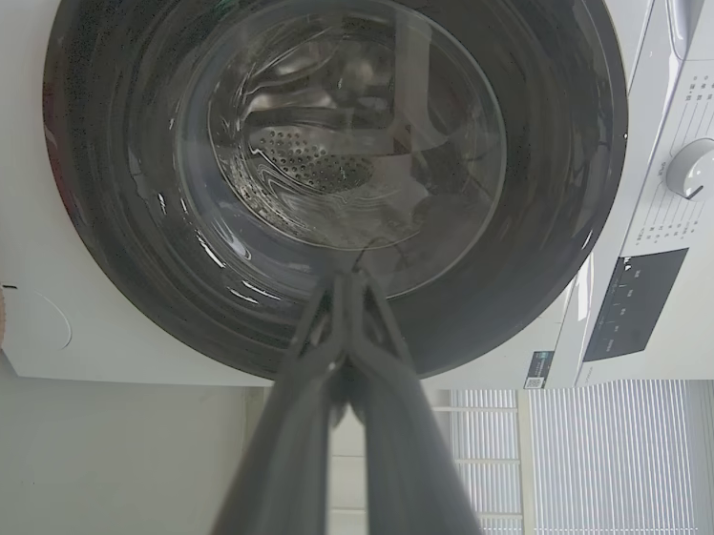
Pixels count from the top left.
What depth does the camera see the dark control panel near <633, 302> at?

I'd say 52 centimeters.

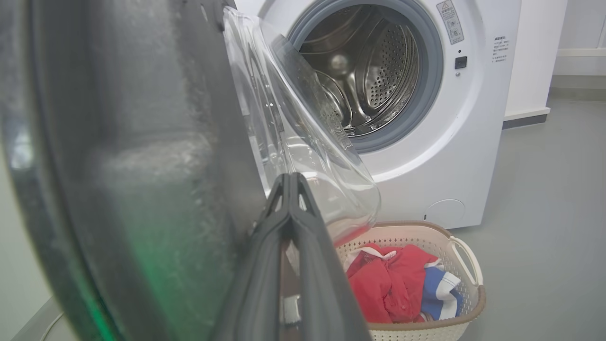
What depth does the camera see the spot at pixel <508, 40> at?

I'd say 42 centimeters.

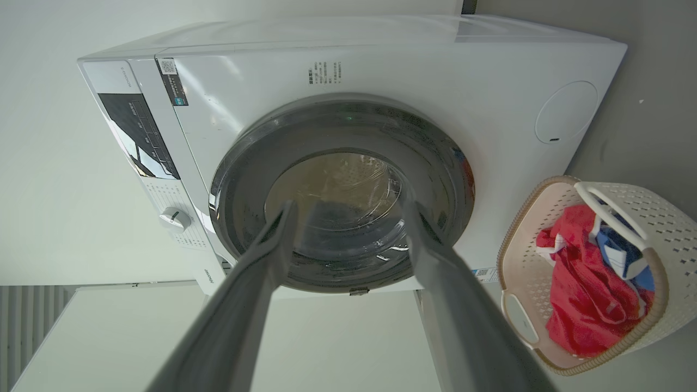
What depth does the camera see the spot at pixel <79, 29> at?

I'd say 80 centimeters.

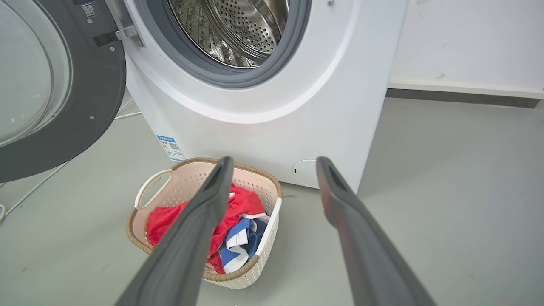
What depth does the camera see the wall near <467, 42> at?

I'd say 71 centimeters.

